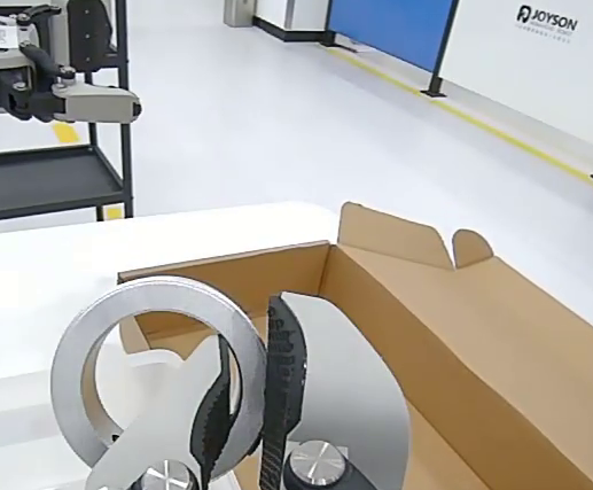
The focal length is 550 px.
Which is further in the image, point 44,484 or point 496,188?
point 496,188

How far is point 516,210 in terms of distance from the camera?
7.565ft

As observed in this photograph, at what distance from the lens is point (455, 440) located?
425mm

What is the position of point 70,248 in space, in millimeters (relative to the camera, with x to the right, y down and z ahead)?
(-240, 3, 578)

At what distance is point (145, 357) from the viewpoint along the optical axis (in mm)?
318

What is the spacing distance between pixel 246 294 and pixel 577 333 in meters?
0.346

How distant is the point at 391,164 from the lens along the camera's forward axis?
2502 millimetres

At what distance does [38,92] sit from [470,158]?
8.297ft

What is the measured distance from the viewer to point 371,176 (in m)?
2.370

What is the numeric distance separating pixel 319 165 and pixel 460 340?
1.959 m

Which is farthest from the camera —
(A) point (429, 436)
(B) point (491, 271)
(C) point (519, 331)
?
(B) point (491, 271)

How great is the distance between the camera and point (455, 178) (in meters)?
2.495

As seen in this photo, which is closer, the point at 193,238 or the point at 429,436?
the point at 429,436

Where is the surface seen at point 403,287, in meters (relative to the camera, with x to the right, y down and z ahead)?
(0.094, 0.038, 0.511)

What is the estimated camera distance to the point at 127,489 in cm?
8.0

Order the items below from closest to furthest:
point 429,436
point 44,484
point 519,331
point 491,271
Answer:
point 44,484 < point 429,436 < point 519,331 < point 491,271

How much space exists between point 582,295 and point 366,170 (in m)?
0.993

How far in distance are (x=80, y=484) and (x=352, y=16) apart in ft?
10.890

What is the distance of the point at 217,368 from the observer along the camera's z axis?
11.4 cm

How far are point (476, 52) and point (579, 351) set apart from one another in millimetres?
2794

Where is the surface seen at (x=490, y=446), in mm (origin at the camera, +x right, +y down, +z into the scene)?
(142, 148, 399)

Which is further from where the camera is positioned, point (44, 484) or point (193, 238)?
point (193, 238)

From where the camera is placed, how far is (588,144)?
282.7 cm
